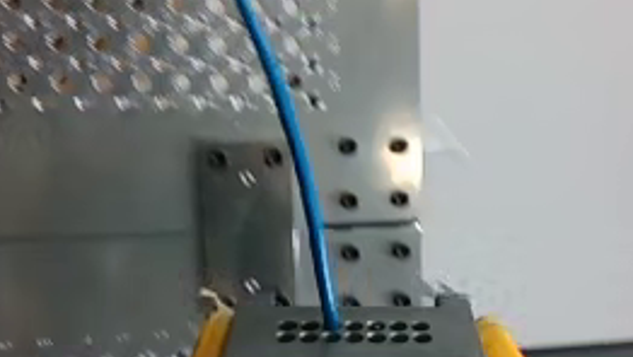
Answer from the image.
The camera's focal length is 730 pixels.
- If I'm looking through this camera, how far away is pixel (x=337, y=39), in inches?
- 15.9in
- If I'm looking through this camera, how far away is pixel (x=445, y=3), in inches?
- 16.4in
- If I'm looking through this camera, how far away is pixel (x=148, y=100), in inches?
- 15.4in
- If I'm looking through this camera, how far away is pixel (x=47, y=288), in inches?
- 15.3in
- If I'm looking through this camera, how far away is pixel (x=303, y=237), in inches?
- 15.9in
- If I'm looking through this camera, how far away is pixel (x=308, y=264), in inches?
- 16.0in
